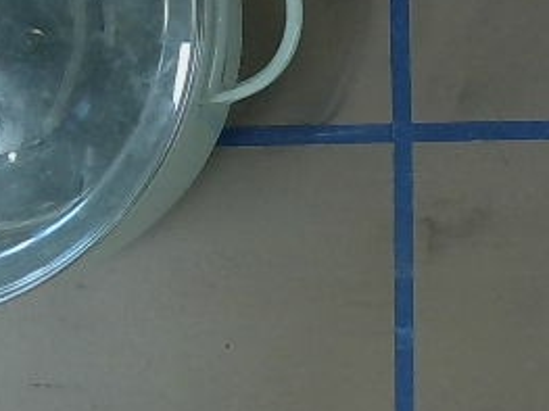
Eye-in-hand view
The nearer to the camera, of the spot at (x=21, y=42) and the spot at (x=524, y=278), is the spot at (x=21, y=42).
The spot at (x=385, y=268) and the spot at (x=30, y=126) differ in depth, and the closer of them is the spot at (x=30, y=126).
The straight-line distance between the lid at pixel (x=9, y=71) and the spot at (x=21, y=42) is 1.3 cm.
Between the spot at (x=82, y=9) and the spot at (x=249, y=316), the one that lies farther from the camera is the spot at (x=249, y=316).
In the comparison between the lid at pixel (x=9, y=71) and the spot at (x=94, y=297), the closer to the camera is the lid at pixel (x=9, y=71).
